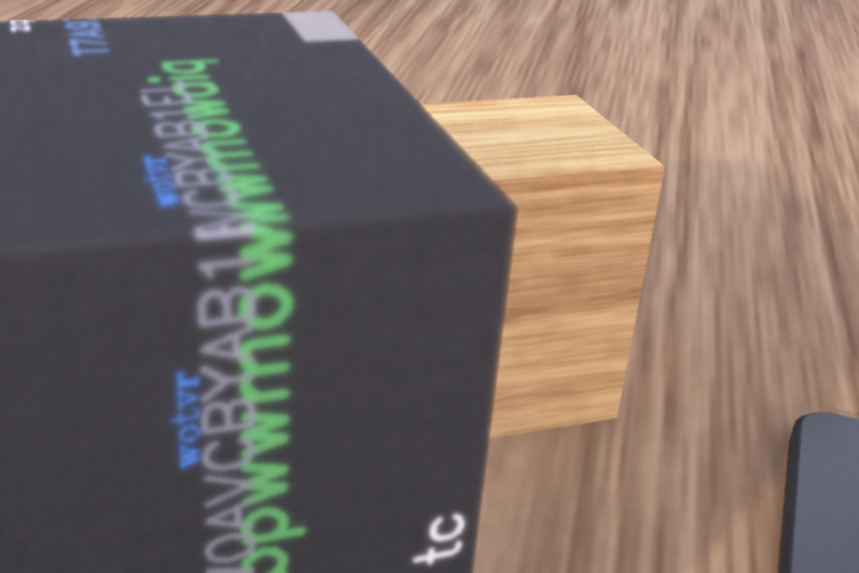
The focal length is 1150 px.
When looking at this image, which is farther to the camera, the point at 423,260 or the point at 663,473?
the point at 663,473

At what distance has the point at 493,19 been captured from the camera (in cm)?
64.9

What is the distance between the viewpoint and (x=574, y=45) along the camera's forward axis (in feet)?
2.029

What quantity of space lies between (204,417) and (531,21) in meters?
0.547

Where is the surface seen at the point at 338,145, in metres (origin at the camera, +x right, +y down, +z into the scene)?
(-0.011, -0.018, 0.146)

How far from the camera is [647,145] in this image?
501 mm

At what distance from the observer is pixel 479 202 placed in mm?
134

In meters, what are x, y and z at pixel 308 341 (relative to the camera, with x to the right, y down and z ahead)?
(-0.014, 0.006, 0.135)

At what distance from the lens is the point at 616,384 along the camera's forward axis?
12.43 inches

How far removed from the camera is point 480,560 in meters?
0.268

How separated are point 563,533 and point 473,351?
5.78 inches

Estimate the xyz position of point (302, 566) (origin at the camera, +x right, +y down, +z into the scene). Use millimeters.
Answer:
(-17, 37, 152)

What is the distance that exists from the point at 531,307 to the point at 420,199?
0.161 m

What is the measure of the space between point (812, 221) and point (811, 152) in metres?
0.074

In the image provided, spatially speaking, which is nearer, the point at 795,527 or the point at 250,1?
the point at 795,527

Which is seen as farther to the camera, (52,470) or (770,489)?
(770,489)

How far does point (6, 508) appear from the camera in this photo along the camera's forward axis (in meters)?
0.131

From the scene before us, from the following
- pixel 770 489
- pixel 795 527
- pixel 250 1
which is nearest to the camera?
pixel 795 527

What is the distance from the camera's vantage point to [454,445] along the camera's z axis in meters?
0.151

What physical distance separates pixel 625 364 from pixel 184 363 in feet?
0.657

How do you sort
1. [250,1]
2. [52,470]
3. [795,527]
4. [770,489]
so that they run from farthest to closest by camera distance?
[250,1], [770,489], [795,527], [52,470]

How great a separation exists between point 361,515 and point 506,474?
149 mm

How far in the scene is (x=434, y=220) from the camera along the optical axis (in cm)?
13.2
